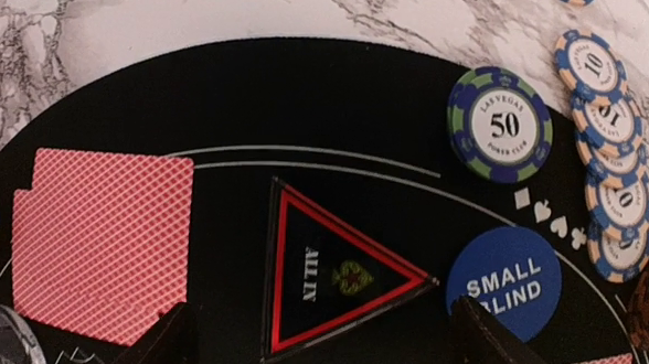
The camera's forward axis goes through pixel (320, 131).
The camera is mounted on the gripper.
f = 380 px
> Where does the red-edged black plastic triangle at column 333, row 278 lie, in m, relative to the point between the gripper's closed fingertips? Use camera axes x right, y down, z forward.
0.004, 0.001, 0.037
> vector from the fingertips to the red-backed card deck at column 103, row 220, camera axes (x right, y down, z forward), in m?
-0.093, -0.014, 0.047
